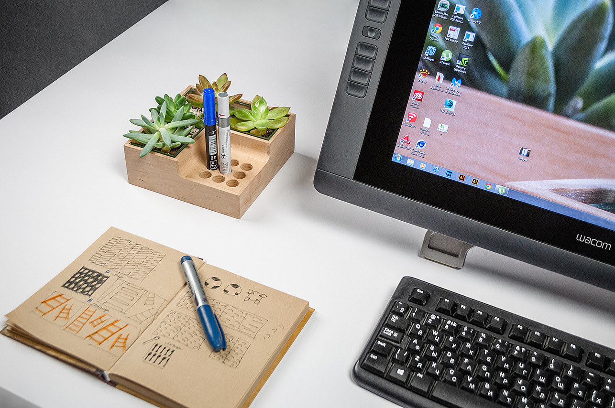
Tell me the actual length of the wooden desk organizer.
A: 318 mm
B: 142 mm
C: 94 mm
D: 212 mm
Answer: D
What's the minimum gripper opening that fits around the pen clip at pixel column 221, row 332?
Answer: 4 mm
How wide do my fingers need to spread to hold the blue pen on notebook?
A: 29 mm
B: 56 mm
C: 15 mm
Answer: C
